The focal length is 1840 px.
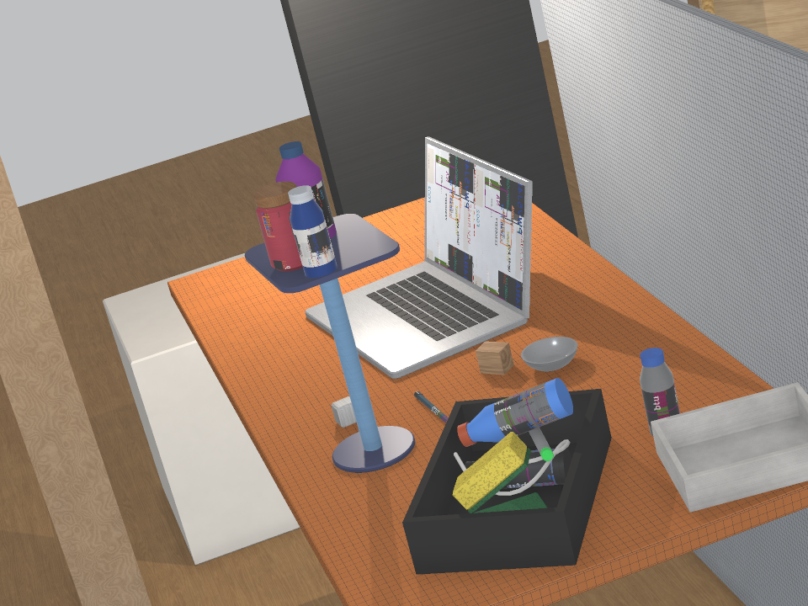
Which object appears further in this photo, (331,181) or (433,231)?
(331,181)

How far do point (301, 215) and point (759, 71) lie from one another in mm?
708

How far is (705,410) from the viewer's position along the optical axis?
2353mm

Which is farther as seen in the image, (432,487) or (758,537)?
(758,537)

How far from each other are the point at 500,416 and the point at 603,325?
0.443m

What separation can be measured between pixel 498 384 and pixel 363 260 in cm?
39.0

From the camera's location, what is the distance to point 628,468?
2356mm

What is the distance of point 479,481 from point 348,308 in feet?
2.770

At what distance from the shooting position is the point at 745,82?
2628 millimetres

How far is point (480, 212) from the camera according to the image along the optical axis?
2.910 m

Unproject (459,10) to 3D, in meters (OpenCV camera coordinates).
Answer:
(0.109, -0.567, 3.566)

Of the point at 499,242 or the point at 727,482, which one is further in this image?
the point at 499,242

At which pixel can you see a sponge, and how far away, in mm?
(491, 472), 2204 mm

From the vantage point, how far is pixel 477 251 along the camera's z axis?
115.54 inches

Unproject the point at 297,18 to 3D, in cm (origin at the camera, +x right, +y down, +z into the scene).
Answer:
(-20.1, -53.7, 347.7)

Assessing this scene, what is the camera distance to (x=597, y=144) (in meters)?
3.348

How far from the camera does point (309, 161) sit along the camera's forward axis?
95.93 inches

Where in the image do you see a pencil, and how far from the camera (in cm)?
(431, 406), 262.3 cm

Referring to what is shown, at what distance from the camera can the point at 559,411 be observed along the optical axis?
2.344 m
